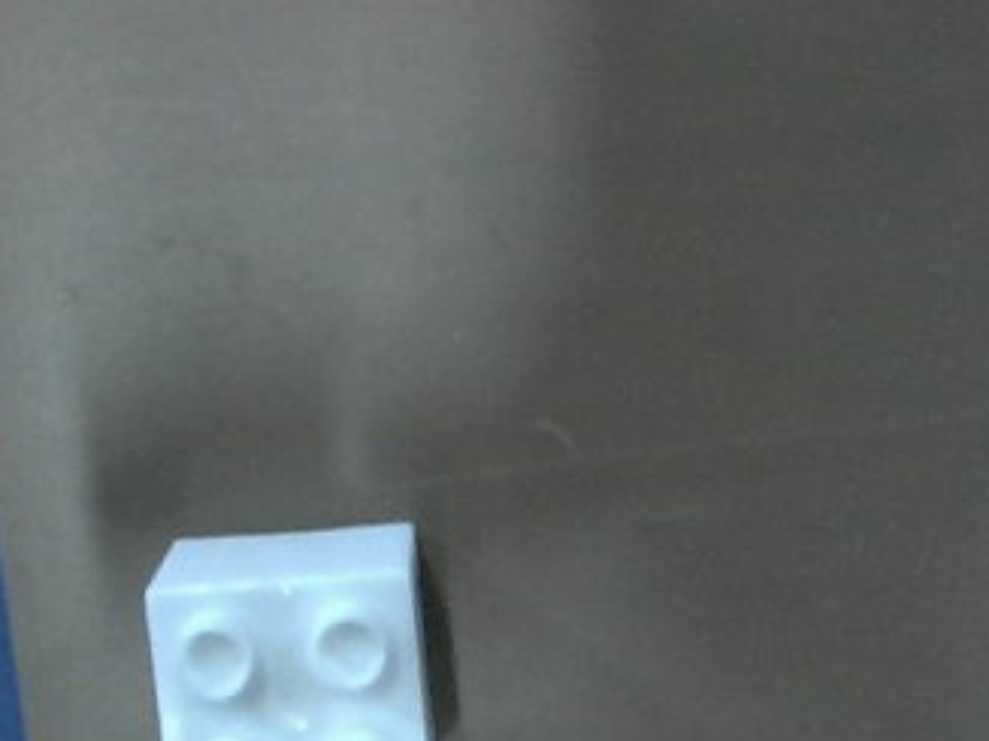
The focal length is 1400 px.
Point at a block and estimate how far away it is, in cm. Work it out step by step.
Location: (288, 675)
Endpoints: (158, 692), (420, 672)
Size in pixels = √((420 - 158)² + (692 - 672)²) = 263 px
Physical size ≈ 3.1 cm
Depth = focal length · physical size / size in pixels = 1400 · 3.1 / 263 = 16.5 cm
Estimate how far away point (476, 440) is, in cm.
18.5
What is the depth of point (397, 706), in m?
0.17
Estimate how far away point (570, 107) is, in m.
0.18
